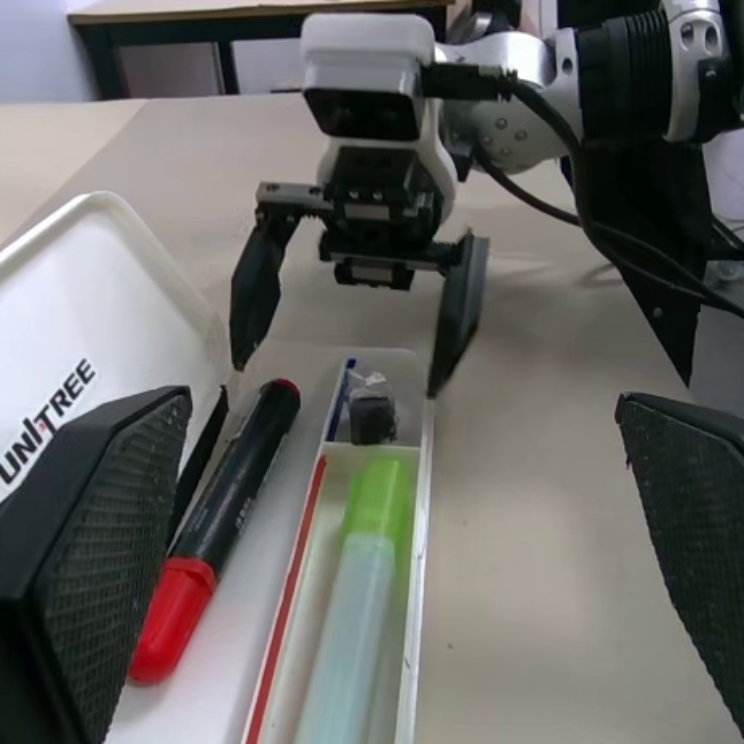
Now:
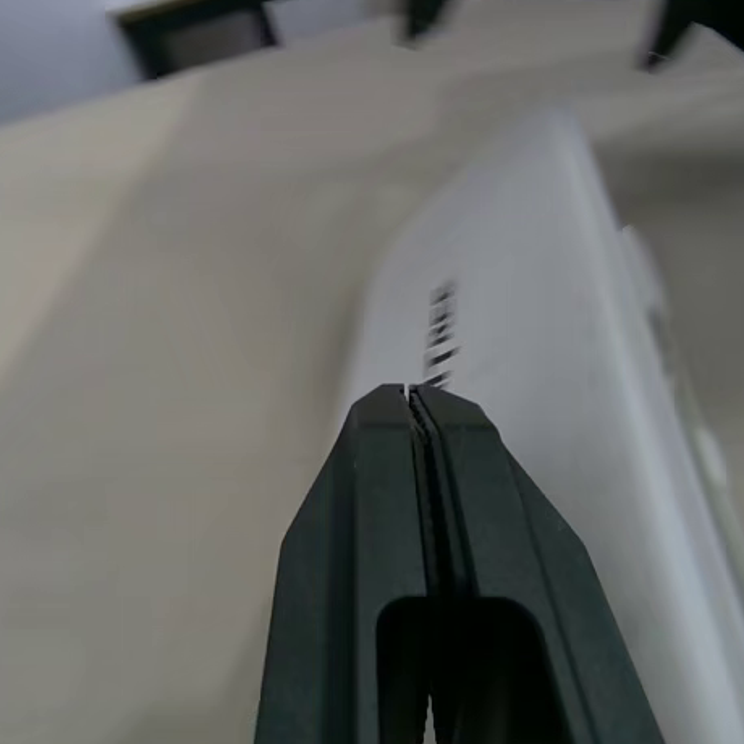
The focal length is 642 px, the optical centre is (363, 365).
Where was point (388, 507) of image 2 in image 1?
on the gripper
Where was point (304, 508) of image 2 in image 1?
on the gripper
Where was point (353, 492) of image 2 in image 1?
on the gripper
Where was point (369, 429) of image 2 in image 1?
on the gripper
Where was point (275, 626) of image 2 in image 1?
on the gripper
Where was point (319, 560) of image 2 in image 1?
on the gripper
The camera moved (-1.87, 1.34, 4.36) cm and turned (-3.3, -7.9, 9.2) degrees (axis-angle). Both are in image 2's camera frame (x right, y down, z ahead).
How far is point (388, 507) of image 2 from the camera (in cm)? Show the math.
In image 1: it moves with the camera, so can't triangulate
Estimated depth: about 6.5 cm
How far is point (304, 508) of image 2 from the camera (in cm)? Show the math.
In image 1: it moves with the camera, so can't triangulate
Estimated depth: about 6.9 cm
